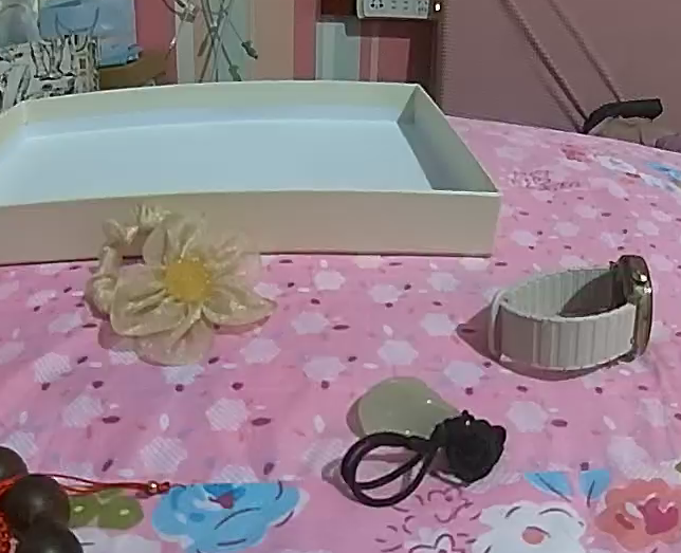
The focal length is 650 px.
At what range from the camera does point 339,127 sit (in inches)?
20.07

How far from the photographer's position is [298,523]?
174 millimetres

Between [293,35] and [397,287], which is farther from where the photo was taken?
[293,35]

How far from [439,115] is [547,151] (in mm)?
90

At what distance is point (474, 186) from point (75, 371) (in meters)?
0.227

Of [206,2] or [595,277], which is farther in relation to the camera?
[206,2]

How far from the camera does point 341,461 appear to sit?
194mm

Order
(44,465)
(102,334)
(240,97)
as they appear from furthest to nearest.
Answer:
1. (240,97)
2. (102,334)
3. (44,465)

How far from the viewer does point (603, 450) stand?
0.205m

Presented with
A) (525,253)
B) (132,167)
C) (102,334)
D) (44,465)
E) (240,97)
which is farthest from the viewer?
(240,97)

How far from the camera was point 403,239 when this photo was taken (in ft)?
1.057

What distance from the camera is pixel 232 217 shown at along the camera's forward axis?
31.0cm

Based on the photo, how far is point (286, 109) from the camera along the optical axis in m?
0.520

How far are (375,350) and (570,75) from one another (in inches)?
45.62

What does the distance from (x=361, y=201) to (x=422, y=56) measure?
1.121 meters

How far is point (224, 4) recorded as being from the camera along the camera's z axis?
1259 mm

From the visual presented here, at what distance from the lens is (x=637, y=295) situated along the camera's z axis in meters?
0.242

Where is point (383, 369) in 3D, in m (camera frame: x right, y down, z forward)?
(0.016, 0.035, 0.242)

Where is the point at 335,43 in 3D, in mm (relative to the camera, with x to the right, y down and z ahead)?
(-9, -494, 1316)

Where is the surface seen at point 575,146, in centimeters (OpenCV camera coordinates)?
(18.4, -10.9, 48.9)

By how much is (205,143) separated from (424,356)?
11.51 inches

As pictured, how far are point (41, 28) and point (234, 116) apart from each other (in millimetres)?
933

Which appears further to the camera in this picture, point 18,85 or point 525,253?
point 18,85
